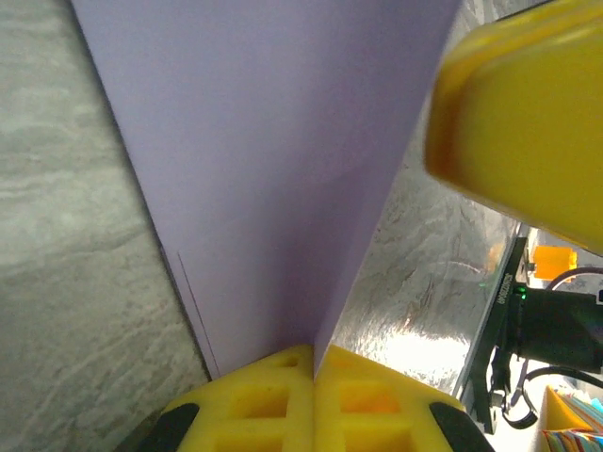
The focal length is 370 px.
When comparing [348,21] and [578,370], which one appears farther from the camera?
[578,370]

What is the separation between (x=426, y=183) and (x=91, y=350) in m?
0.153

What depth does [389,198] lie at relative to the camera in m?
0.145

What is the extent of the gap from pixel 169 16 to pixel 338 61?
0.050m

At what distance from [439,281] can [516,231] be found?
24.1 cm

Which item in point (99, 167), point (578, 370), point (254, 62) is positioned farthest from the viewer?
point (578, 370)

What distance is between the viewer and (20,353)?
5.3cm

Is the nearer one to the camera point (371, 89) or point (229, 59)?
point (229, 59)

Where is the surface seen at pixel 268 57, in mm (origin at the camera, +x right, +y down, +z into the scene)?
(-9, -40, 86)

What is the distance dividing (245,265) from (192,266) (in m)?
0.013

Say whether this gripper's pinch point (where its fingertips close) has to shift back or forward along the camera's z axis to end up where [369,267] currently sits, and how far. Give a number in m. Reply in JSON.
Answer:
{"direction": "forward", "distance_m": 0.041}

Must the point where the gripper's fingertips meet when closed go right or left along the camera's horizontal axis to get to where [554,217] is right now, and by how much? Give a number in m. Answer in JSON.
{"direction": "right", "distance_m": 0.028}

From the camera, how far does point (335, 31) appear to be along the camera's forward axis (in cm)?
10.2

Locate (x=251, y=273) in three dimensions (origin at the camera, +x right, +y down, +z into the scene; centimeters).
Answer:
(-1.2, 1.1, 8.4)

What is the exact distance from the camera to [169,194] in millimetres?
69

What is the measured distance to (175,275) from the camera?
0.234ft

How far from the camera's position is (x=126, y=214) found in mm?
64

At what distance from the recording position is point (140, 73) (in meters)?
0.064

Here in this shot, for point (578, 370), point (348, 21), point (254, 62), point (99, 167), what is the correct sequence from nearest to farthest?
point (99, 167)
point (254, 62)
point (348, 21)
point (578, 370)

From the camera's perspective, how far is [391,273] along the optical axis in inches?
5.85

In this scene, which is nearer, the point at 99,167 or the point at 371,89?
the point at 99,167

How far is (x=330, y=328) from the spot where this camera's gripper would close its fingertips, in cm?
1.1

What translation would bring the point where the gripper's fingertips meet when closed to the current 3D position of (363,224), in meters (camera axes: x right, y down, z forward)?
(0.015, -0.036, 0.016)

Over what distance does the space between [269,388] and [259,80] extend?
66 mm

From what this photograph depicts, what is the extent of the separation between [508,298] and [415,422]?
294mm

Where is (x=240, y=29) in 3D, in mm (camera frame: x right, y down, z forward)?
(-14, -43, 79)

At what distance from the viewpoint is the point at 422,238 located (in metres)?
0.174
